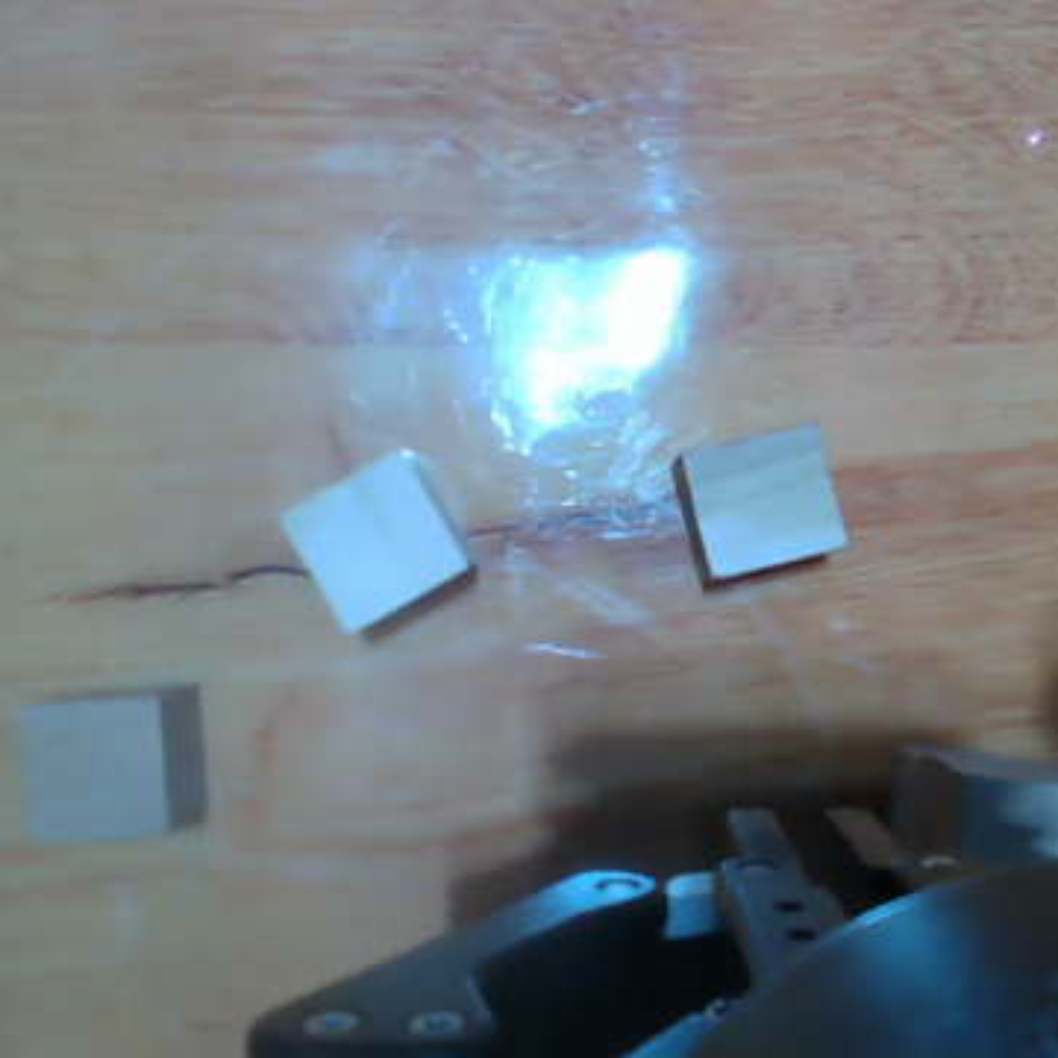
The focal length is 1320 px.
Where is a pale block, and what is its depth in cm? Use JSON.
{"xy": [753, 483], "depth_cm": 28.2}
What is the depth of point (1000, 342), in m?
0.311
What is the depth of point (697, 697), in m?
0.311
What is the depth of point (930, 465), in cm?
31.1
